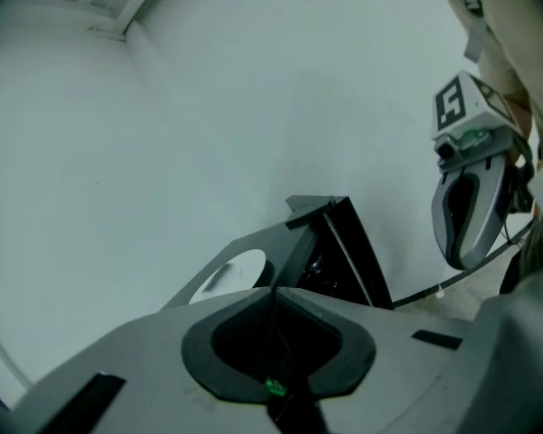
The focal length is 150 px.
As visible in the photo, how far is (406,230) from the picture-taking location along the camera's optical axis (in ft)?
1.86

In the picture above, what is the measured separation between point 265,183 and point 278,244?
425mm

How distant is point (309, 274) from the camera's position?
1.006 feet

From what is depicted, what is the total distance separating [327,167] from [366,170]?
0.15 meters

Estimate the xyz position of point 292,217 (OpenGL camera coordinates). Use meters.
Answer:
(0.042, 0.000, -0.310)

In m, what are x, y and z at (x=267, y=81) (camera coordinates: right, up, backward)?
(-0.014, 0.517, -0.473)

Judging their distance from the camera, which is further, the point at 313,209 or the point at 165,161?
the point at 165,161

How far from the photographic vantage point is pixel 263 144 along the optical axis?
57.8 cm

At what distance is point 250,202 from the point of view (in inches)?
27.03

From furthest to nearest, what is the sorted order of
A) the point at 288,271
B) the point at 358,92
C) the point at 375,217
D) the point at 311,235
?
1. the point at 375,217
2. the point at 358,92
3. the point at 311,235
4. the point at 288,271

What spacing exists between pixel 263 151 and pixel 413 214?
701 mm

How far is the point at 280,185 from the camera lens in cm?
62.8

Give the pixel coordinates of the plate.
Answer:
(232, 271)

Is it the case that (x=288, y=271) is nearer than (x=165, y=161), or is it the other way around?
(x=288, y=271)

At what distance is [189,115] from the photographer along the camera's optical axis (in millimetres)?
584

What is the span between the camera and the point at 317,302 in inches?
3.25

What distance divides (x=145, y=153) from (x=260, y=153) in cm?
44.4

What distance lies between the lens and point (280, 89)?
0.48 meters
